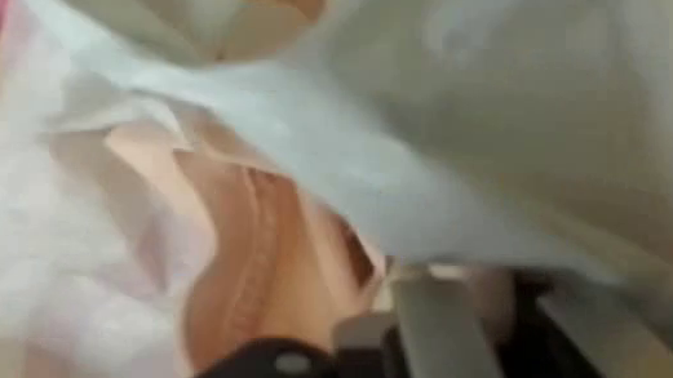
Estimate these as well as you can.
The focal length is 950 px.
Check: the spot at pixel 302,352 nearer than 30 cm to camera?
Yes
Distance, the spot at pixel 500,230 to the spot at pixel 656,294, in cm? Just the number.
2.5
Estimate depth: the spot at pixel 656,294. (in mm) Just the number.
135
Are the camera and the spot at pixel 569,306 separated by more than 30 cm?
No
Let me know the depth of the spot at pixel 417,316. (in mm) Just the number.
126
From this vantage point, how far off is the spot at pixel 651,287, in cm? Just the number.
13.4
